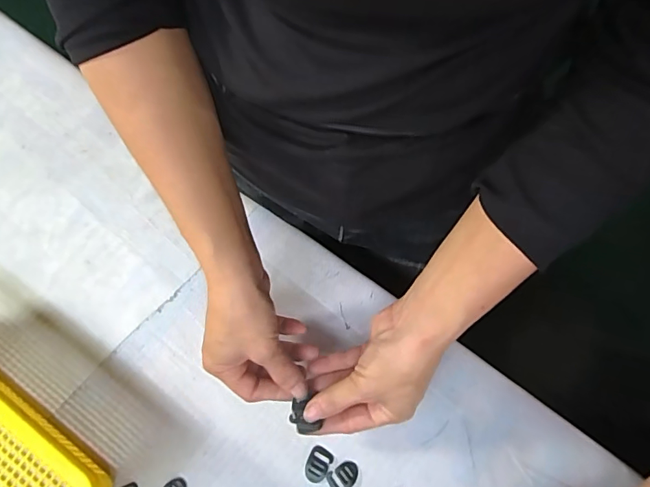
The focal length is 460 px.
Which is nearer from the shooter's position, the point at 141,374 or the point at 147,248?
the point at 141,374

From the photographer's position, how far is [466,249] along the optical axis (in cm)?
30.1

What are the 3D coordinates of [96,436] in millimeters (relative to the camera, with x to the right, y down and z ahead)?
(-200, 170, 393)

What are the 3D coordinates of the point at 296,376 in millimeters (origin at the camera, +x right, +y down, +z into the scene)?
(-22, 102, 347)

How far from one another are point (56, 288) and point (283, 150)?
0.28 metres

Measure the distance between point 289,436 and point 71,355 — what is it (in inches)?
8.48

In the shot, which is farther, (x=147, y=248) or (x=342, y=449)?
(x=147, y=248)

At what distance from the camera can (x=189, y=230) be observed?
0.31 metres

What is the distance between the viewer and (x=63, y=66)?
0.54 meters

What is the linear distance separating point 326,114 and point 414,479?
0.985 feet

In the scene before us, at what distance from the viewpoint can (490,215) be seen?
0.959ft

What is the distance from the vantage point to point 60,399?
40.3cm

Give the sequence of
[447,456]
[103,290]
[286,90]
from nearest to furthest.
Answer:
[286,90] < [447,456] < [103,290]

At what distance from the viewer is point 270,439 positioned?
0.39 m

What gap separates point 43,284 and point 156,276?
0.12 meters

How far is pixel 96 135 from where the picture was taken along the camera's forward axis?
0.50 metres

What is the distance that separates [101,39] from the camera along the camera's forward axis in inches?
11.05

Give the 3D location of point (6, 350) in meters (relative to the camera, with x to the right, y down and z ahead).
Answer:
(-0.299, 0.101, 0.421)

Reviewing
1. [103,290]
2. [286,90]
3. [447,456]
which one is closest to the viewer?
[286,90]

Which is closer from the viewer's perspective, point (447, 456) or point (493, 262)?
point (493, 262)

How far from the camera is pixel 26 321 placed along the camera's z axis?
43.1 centimetres

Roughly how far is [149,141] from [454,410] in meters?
0.33

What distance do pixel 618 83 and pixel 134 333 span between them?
413 millimetres
